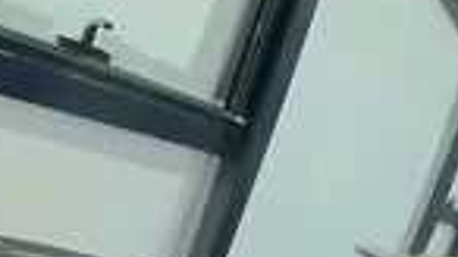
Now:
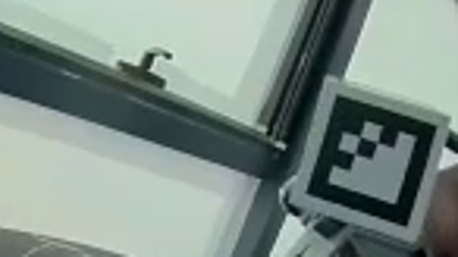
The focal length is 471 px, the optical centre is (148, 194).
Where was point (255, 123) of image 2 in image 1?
[212, 98]
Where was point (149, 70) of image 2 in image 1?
[91, 44]
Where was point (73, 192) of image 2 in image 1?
[16, 180]
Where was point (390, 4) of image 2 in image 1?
out of view
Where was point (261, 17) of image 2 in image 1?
out of view
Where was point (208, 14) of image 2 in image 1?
out of view
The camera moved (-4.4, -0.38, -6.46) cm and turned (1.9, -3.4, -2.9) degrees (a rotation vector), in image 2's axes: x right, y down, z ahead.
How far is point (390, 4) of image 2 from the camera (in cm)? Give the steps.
In image 1: out of view, so can't triangulate
Depth ~ 130.9 cm
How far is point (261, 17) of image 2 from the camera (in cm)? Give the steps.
In image 1: out of view, so can't triangulate
Depth ~ 108.1 cm
